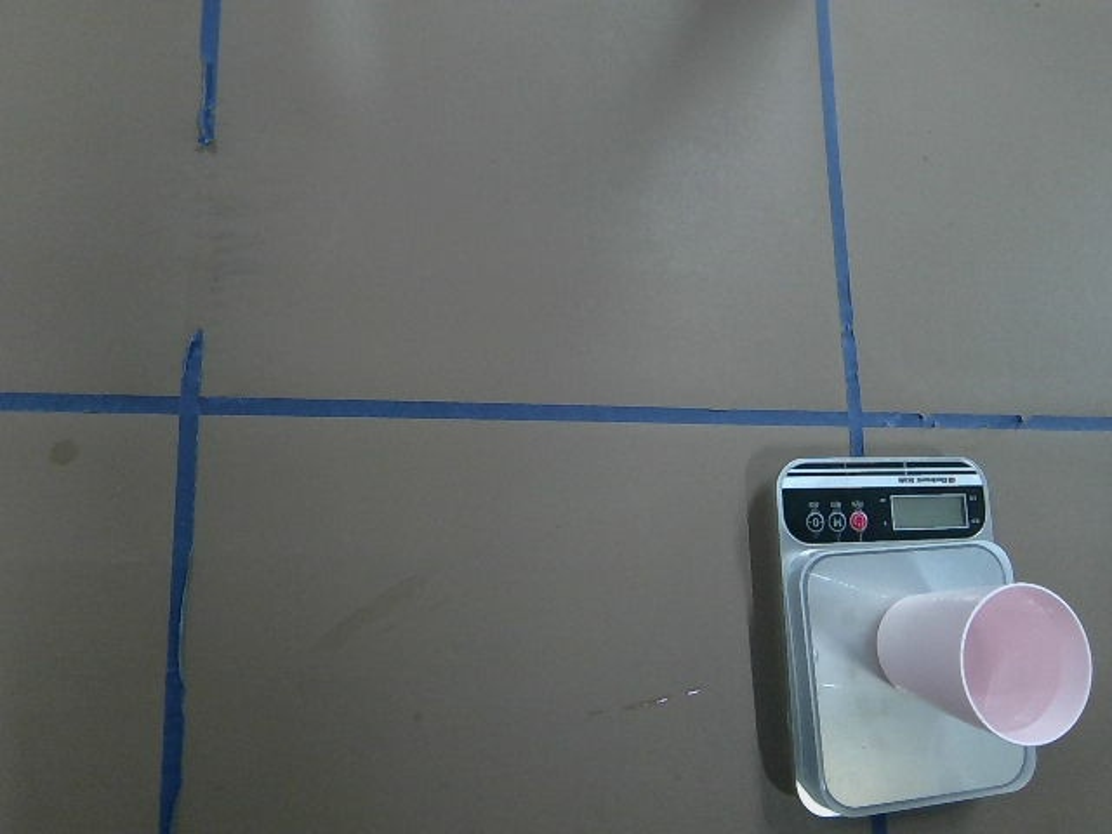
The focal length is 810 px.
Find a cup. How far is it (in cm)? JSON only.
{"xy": [998, 655], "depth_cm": 43.9}
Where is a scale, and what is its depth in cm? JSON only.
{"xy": [878, 530], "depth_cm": 49.4}
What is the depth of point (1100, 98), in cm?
61.0
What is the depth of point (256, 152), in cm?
46.1
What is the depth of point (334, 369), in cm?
45.3
